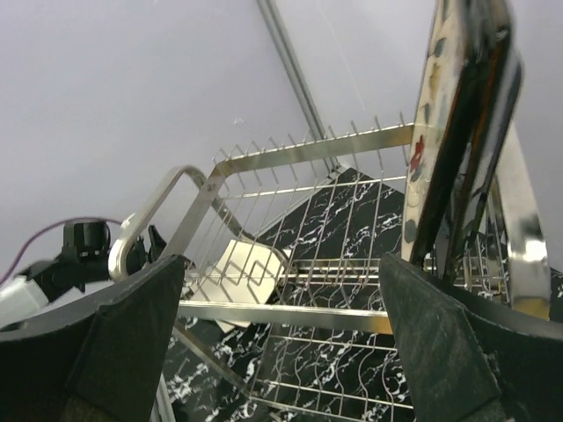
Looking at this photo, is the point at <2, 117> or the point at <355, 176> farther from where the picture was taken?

The point at <355, 176>.

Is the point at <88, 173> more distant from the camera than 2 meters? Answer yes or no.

No.

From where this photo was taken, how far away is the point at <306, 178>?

About 1.065 meters.

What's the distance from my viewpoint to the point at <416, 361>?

About 0.108 meters.

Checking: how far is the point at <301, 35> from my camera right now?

About 0.770 meters.

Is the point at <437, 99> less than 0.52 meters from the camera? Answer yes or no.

Yes.

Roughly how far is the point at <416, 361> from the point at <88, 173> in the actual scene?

About 0.830 meters.

